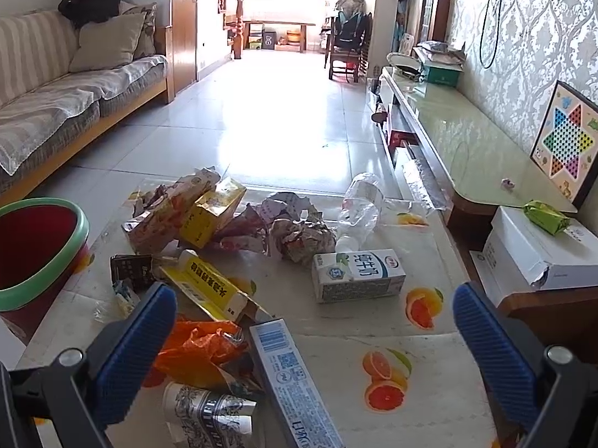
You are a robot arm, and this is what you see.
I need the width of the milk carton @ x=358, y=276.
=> About 6.4 centimetres.
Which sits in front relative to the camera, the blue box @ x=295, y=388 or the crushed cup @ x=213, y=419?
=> The crushed cup is nearer the lens.
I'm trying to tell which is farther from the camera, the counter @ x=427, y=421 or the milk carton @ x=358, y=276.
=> the milk carton
